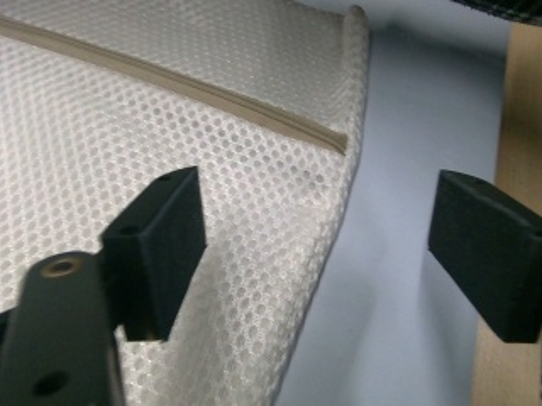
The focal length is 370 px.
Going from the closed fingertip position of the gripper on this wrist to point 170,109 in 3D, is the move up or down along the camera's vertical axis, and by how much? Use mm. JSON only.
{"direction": "up", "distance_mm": 36}

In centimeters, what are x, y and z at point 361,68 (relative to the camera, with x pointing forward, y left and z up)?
(15.4, -3.9, 5.7)

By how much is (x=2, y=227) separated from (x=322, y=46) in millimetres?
137

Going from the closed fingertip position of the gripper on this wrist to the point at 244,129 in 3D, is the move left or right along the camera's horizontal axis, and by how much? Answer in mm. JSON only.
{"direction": "left", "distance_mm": 26}

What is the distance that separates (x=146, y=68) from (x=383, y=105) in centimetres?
9.6

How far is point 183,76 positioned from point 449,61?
12.1cm

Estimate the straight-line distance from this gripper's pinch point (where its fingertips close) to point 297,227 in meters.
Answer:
0.01

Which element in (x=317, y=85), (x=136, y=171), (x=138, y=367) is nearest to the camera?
(x=138, y=367)

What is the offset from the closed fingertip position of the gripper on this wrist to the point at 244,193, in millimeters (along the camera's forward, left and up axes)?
(13, 25, 5)

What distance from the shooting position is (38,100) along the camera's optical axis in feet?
0.45

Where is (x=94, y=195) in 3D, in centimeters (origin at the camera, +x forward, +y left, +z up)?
(12.2, 5.7, 0.2)

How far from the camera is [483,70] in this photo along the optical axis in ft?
0.54

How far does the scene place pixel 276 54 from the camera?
156 mm

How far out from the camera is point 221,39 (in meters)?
0.16

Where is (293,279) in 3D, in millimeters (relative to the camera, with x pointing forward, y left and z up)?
(113, -7, -24)

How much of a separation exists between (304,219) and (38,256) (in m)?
0.08

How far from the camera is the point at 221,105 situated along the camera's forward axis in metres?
0.14

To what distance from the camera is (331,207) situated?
12.4cm

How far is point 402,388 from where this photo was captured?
0.346ft

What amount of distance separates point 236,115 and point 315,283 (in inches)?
2.58

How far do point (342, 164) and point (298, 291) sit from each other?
0.156ft

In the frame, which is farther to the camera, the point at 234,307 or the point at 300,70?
the point at 300,70

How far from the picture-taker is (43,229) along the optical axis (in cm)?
11.8

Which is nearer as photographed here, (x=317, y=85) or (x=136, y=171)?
(x=136, y=171)

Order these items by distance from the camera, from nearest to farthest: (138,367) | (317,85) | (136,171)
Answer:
(138,367), (136,171), (317,85)

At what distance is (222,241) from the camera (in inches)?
4.63
